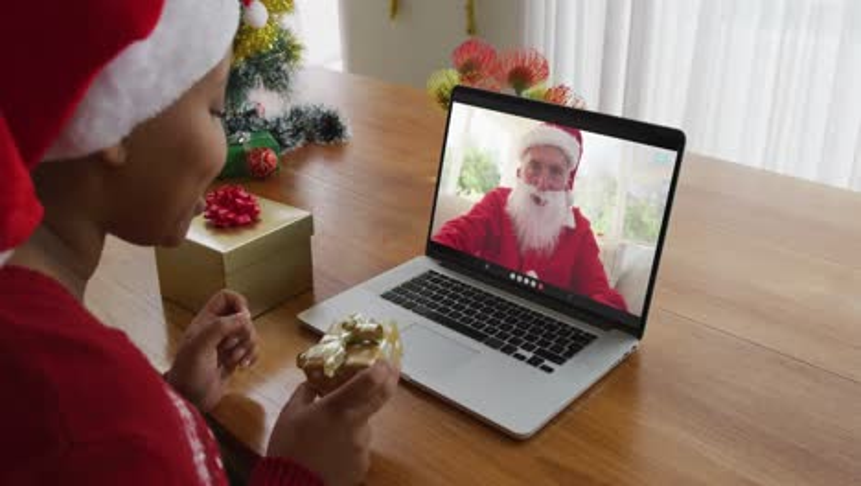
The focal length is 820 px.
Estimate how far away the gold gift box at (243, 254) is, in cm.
100.2
